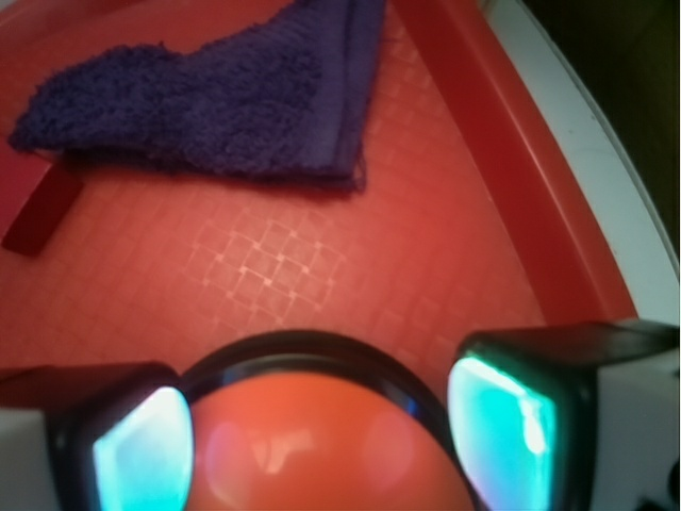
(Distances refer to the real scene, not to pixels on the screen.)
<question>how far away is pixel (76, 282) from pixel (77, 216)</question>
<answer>2.1 centimeters.</answer>
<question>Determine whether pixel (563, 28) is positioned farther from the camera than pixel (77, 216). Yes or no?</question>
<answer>Yes.</answer>
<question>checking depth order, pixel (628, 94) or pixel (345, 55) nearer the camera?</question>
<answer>Pixel (345, 55).</answer>
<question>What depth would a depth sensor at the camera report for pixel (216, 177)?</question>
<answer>11.0 centimeters.</answer>
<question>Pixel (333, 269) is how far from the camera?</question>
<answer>10.5 centimeters.</answer>
